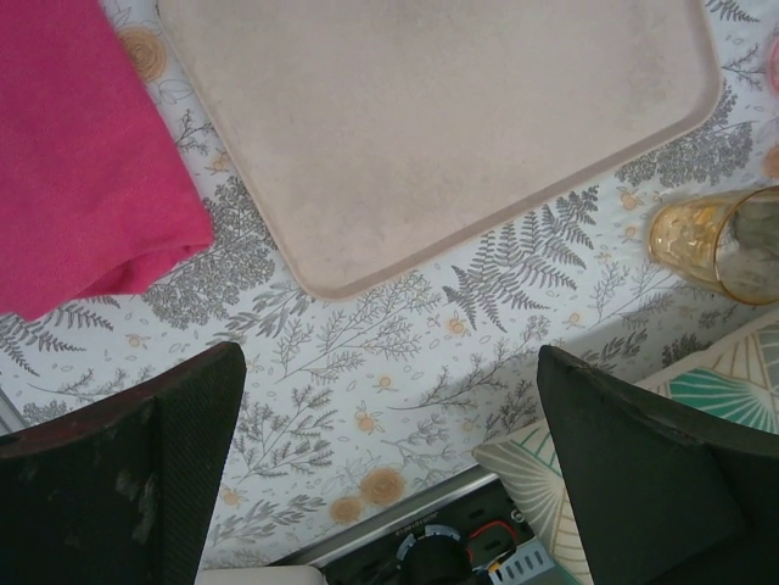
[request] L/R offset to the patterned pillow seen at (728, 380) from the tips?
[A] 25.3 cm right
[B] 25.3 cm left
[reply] A
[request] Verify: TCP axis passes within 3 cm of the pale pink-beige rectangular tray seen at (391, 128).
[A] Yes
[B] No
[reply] B
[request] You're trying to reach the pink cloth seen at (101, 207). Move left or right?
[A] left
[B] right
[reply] A
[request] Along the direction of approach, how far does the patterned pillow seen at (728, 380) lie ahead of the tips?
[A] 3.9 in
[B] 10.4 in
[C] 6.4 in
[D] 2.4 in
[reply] A
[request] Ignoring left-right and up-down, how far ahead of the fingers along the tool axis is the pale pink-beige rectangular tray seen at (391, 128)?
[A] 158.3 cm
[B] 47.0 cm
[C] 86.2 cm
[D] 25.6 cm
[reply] D
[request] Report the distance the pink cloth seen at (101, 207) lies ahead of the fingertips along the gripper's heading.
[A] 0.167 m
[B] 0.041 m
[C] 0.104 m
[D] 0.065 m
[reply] A
